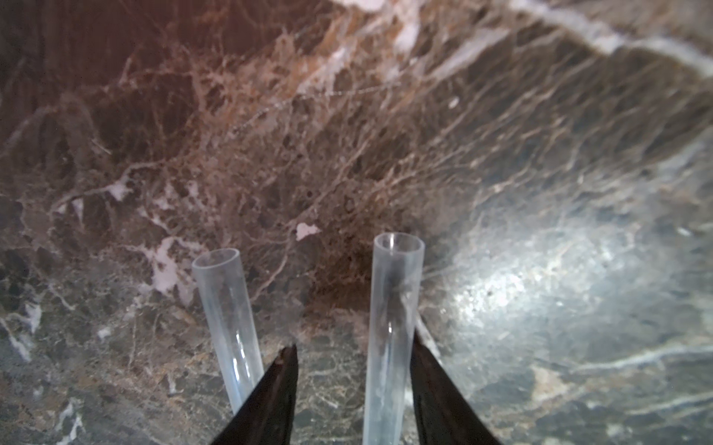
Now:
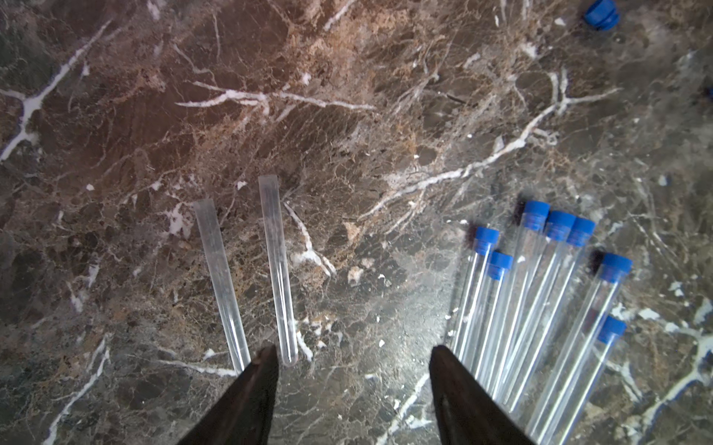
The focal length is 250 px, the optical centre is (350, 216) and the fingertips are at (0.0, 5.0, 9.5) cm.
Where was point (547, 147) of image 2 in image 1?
out of view
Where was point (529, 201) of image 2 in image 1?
out of view
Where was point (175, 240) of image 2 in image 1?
[165, 302]
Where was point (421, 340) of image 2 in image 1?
out of view
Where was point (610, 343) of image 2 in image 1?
out of view
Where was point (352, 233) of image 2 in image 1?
[545, 391]
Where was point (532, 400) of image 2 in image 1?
out of view
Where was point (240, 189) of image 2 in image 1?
[302, 240]
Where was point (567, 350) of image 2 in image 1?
out of view
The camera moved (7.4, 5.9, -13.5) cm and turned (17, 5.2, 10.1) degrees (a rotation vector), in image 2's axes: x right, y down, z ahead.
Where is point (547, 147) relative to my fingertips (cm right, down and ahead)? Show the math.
Match in image 1: out of view, so can't triangulate
Depth by eye ≈ 20.6 cm
Right of the camera ≈ 16.3 cm
Down from the camera ≈ -5.4 cm
From the fingertips = (right, down, depth) - fingertips = (16.3, -5.4, 20.6) - (0.0, 5.0, 9.5) = (16.3, -10.4, 11.1) cm
Between the fingers? no
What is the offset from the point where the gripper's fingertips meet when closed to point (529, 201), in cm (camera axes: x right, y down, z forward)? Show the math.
Match in image 1: out of view, so can't triangulate
Depth by eye ≈ 19.8 cm
Right of the camera = (x - centre x) · depth / focal length = (529 - 350) · 19.8 / 250 = 14.2 cm
Down from the camera = (y - centre y) · depth / focal length = (201 - 216) · 19.8 / 250 = -1.2 cm
From the fingertips = (right, down, depth) - fingertips = (14.2, -1.2, 19.8) - (0.0, 5.0, 9.5) = (14.2, -6.2, 10.3) cm
Between the fingers? no
